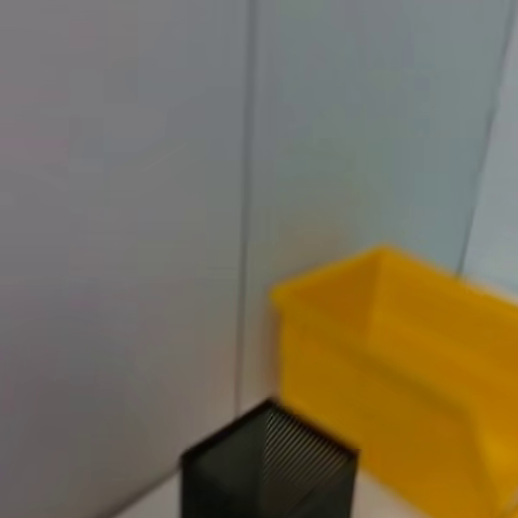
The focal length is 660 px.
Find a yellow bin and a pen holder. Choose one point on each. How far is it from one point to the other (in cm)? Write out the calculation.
Yellow bin: at (432, 390), depth ≈ 42.1 cm
Pen holder: at (271, 475), depth ≈ 40.6 cm
Gap across the image ≈ 11.2 cm
Depth gap = 42.1 - 40.6 = 1.5 cm
Total distance = sqrt(gap across the image^2 + depth gap^2) = sqrt(11.2^2 + 1.5^2) = 11.3 cm
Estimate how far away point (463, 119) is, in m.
0.692
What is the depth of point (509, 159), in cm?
75.3
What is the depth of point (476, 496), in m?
0.424
